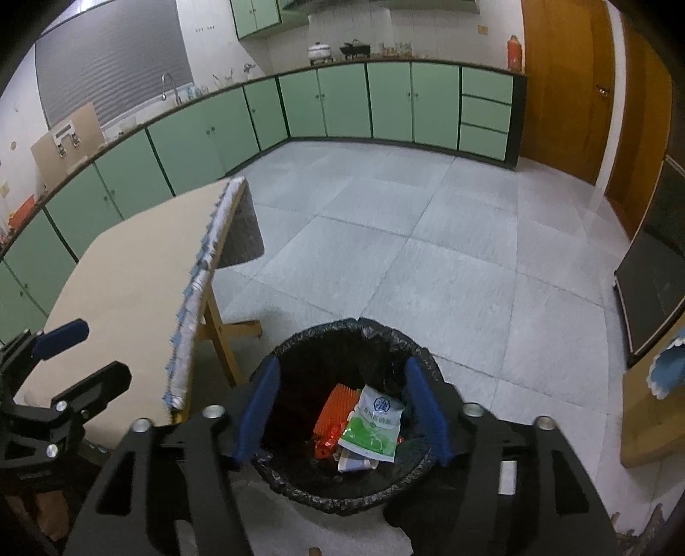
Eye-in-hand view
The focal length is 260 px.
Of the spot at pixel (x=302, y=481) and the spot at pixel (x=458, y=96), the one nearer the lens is the spot at pixel (x=302, y=481).
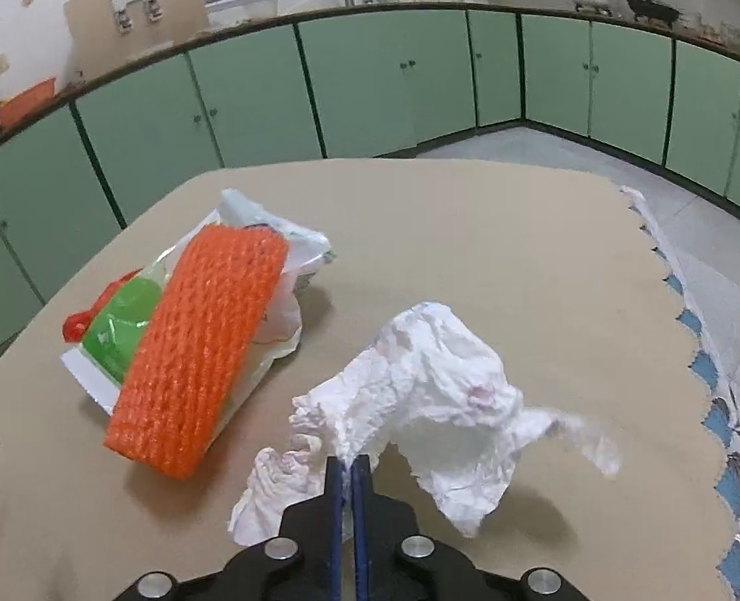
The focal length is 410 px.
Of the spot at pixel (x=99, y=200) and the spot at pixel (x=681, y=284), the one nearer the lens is the spot at pixel (x=681, y=284).
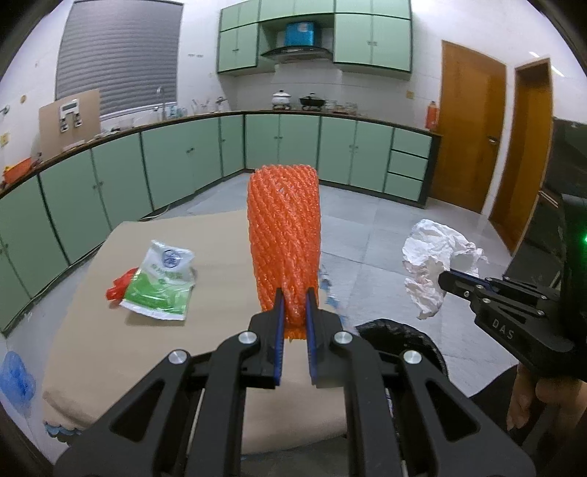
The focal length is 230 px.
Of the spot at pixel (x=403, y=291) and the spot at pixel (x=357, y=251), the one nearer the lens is the spot at pixel (x=403, y=291).
